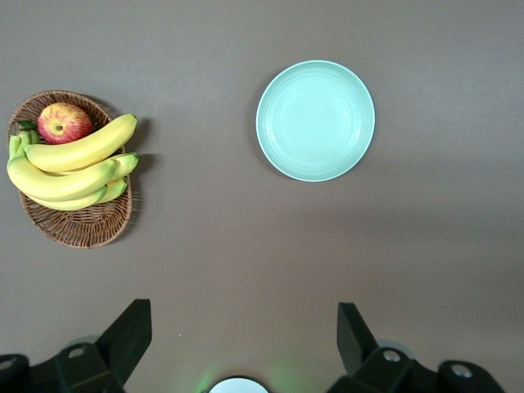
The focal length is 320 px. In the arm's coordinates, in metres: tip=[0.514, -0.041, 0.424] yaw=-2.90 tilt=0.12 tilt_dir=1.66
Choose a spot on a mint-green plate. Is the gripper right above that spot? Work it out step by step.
Mint-green plate: at (315, 114)
Going straight down, the gripper lands at: (263, 185)
Offset right in the image ~ 0.092 m
Offset up in the image ~ 0.126 m
Image right, in the arm's axes = (cos(yaw), sin(yaw)) = (cos(-2.90), sin(-2.90)) = (-0.971, -0.239)
Image up, in the arm's axes = (-sin(yaw), cos(yaw)) = (0.239, -0.971)
Move = offset right * image right + offset up * image up = 0.092 * (-0.971, -0.239) + 0.126 * (0.239, -0.971) = (-0.059, -0.144) m
New position = tip + move = (0.514, -0.041) + (-0.059, -0.144) = (0.455, -0.185) m
Length of the move = sqrt((-0.059)**2 + (-0.144)**2) = 0.156 m
Lined up (within 0.02 m)? 0.156 >= 0.02, so no
